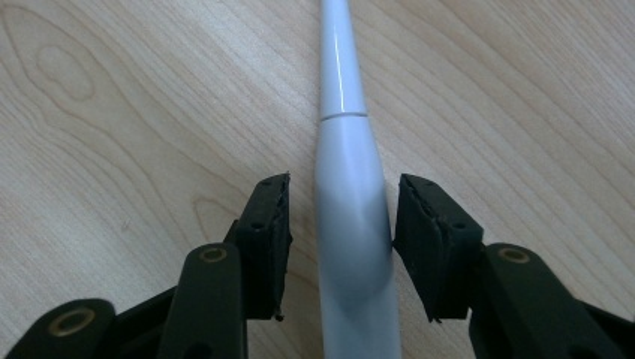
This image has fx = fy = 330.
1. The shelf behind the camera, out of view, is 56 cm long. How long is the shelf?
56 cm
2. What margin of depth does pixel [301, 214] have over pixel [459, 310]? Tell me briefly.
The difference in camera distance, pixel [301, 214] minus pixel [459, 310], is 4.6 cm.
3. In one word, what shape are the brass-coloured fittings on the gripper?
Round
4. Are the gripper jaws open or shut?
The gripper jaws are open, with one on each side of the white object.
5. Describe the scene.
A smooth, glossy white object with a narrow tapered end lies on a light wood-grain surface. Two black gripper fingers reach in from the bottom of the view, one on either side of it.
